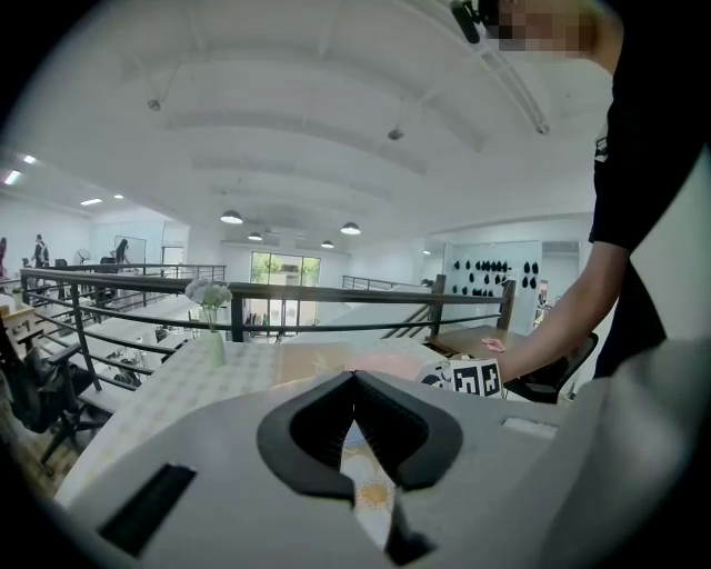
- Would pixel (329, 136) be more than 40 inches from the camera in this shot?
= yes
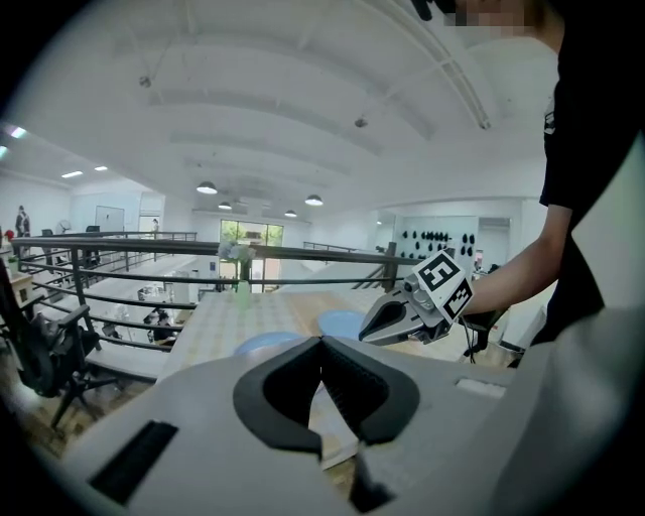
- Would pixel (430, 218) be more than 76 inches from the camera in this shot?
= yes
